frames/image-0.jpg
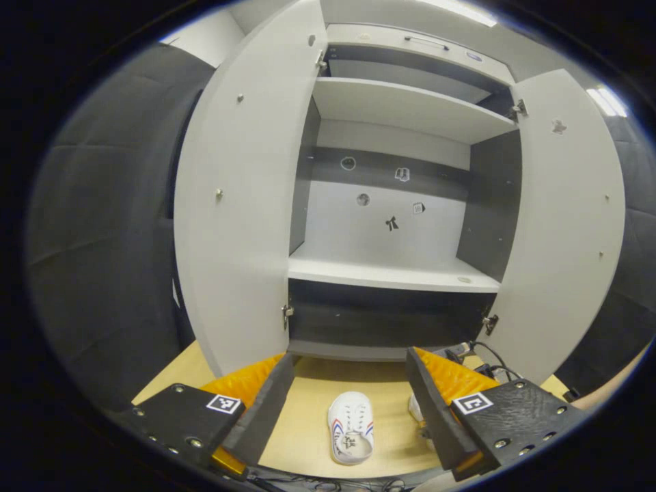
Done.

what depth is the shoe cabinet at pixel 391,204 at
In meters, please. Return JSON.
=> {"estimate_m": 0.576}
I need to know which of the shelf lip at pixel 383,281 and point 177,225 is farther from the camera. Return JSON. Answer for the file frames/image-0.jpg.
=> {"estimate": "shelf lip at pixel 383,281"}
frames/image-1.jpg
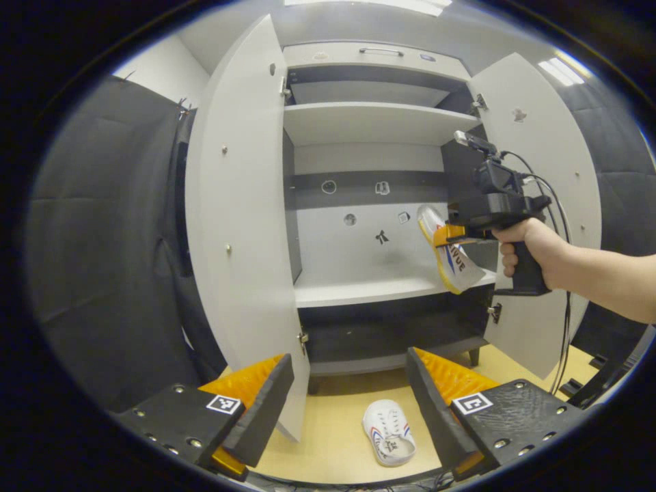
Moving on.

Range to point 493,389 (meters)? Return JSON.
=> {"estimate_m": 0.058}
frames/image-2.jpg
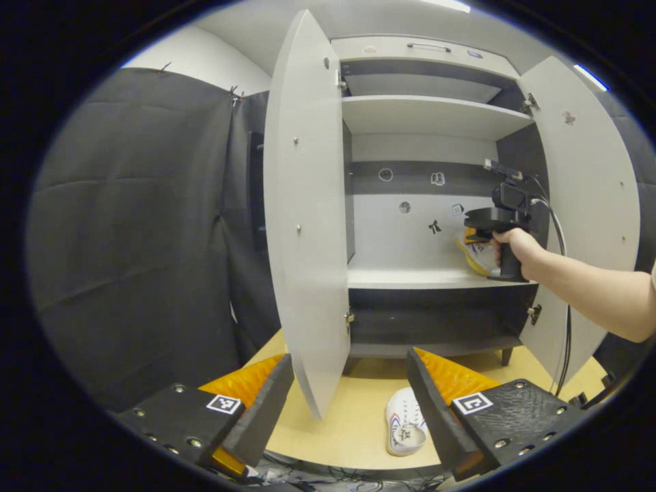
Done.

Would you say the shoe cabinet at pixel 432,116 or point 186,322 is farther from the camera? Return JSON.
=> {"estimate": "point 186,322"}
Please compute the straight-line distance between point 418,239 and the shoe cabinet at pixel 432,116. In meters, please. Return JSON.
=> {"estimate_m": 0.401}
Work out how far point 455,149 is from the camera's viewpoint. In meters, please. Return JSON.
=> {"estimate_m": 0.527}
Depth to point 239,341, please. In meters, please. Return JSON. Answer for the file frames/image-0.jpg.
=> {"estimate_m": 0.210}
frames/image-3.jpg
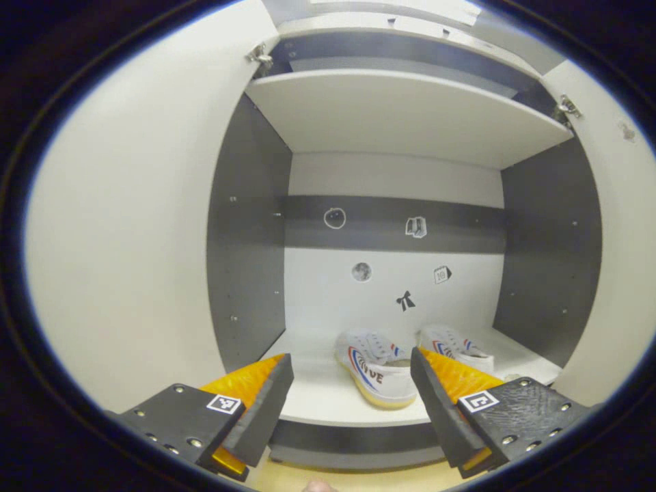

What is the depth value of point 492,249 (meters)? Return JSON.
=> {"estimate_m": 0.387}
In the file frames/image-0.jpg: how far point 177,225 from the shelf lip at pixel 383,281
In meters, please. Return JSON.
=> {"estimate_m": 0.324}
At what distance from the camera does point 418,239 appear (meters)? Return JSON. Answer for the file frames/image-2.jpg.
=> {"estimate_m": 0.599}
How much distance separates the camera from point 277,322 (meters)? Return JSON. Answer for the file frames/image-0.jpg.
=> {"estimate_m": 0.348}
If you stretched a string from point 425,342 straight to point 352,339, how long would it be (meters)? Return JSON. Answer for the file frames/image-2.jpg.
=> {"estimate_m": 0.180}
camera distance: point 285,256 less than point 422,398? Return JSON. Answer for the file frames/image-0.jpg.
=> {"estimate": false}
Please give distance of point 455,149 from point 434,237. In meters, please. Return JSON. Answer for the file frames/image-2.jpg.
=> {"estimate_m": 0.325}
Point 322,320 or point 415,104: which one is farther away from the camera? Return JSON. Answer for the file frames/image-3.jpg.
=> {"estimate": "point 322,320"}
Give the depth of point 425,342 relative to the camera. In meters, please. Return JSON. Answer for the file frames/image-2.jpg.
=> {"estimate_m": 0.439}
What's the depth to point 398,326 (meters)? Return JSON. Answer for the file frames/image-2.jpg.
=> {"estimate_m": 0.529}
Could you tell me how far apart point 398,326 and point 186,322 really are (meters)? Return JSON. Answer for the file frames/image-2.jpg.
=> {"estimate_m": 0.819}
